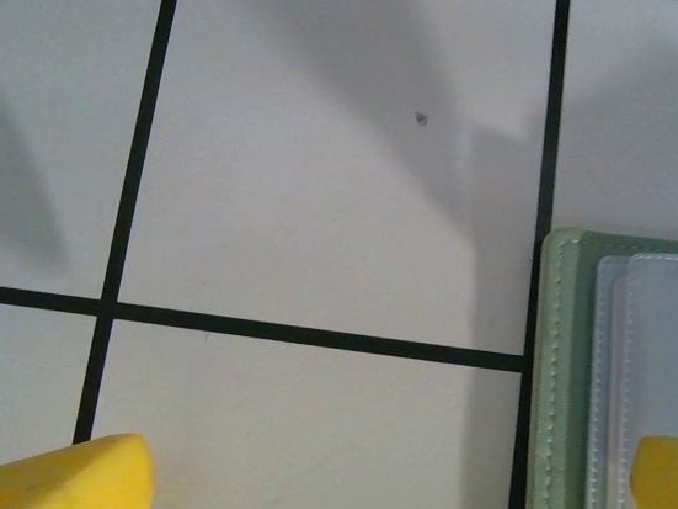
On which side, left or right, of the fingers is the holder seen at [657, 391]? right
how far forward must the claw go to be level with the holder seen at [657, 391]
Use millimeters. 21
